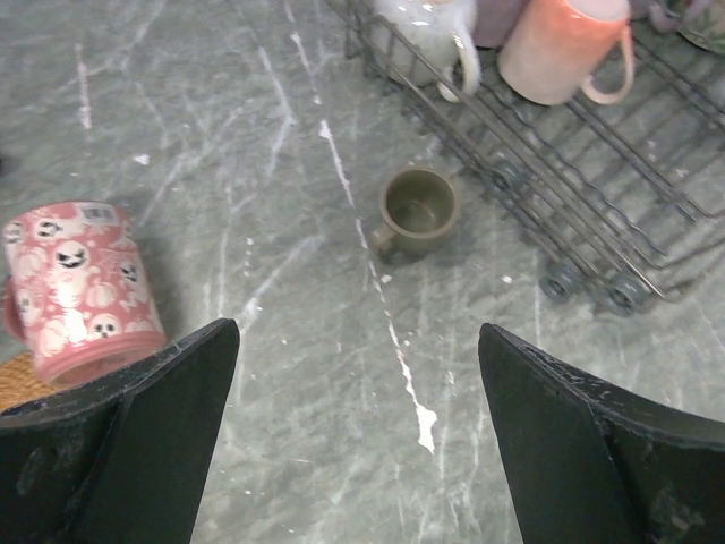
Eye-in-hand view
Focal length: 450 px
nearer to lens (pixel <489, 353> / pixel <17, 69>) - Pixel <489, 353>.
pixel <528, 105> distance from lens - 46.4 cm.
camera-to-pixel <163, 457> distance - 9.9 cm.
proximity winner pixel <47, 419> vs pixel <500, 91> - Pixel <47, 419>.
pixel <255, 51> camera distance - 46.6 cm.
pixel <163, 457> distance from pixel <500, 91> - 47.7 cm.
